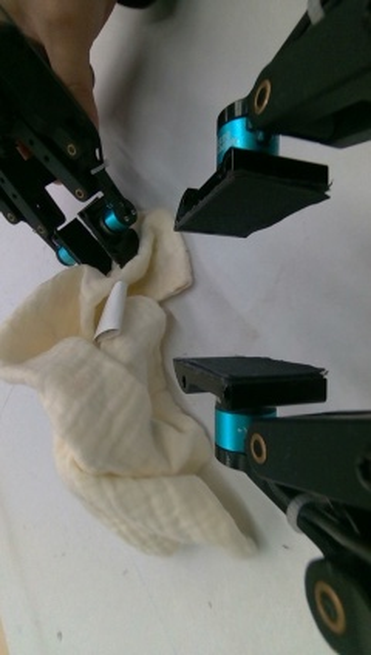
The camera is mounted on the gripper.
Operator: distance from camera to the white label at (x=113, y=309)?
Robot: 17.9 centimetres
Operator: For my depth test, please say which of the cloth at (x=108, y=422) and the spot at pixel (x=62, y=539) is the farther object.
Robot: The spot at pixel (x=62, y=539)
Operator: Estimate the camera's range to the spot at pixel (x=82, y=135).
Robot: 17.4 centimetres
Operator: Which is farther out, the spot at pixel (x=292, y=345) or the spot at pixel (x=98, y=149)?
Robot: The spot at pixel (x=98, y=149)
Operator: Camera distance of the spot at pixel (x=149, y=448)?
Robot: 16.4 centimetres
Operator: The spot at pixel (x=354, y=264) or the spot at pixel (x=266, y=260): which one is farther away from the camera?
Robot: The spot at pixel (x=266, y=260)
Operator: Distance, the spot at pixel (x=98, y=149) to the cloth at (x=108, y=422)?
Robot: 14.6 centimetres
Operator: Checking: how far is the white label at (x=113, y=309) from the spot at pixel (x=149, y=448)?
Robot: 7.3 centimetres
